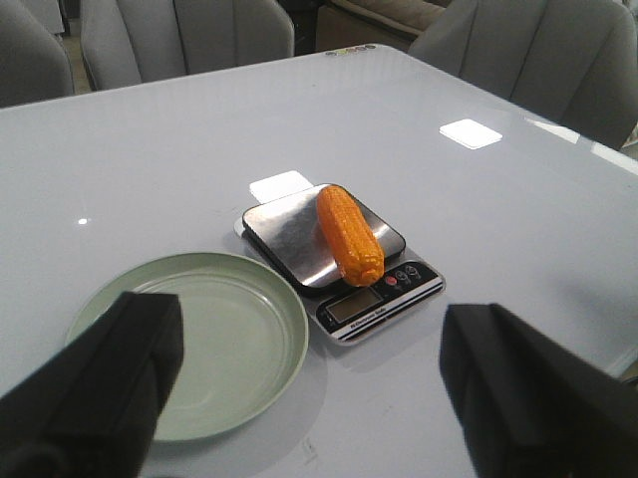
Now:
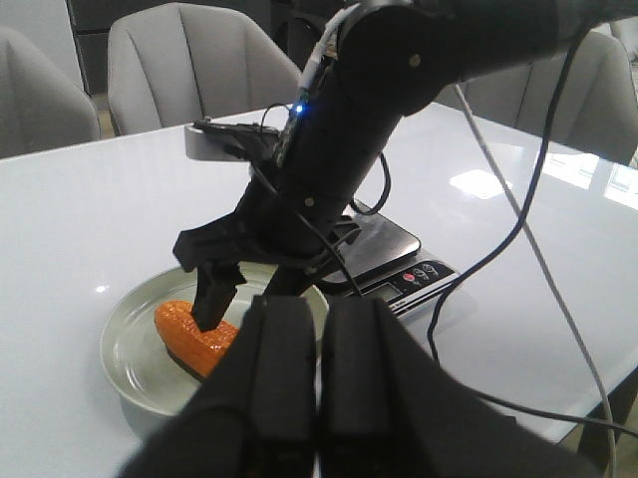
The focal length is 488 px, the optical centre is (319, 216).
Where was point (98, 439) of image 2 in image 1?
hidden
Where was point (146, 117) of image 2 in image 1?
[123, 64]
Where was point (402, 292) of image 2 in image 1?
[383, 298]
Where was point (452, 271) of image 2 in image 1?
[435, 274]
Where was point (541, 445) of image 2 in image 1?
on the gripper
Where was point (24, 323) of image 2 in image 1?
out of view
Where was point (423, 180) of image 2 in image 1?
[413, 159]
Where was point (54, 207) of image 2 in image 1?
[20, 178]
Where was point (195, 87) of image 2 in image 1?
[177, 30]
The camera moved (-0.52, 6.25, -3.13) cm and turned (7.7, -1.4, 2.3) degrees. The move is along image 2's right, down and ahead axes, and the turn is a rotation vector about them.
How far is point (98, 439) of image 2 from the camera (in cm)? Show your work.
Same point in image 1: hidden, so can't triangulate
Depth by eye ≈ 36.1 cm
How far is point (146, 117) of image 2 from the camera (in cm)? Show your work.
Same point in image 1: (123, 64)
Lens distortion: small
Without the rotation = (123, 64) rotated by (-7.7, 1.4, -2.3) degrees = (138, 142)
Disparity in y = 142 - 117 = 25 px
Pixels from centre = 142 - 216 = -74 px
Depth = (focal length * move down - pixels from centre * move ahead) / disparity = (488 * 6.25 - (-74) * (-3.13)) / 25 = (3050 - 231.62) / 25 = 2818.38 / 25 = 112.7 cm
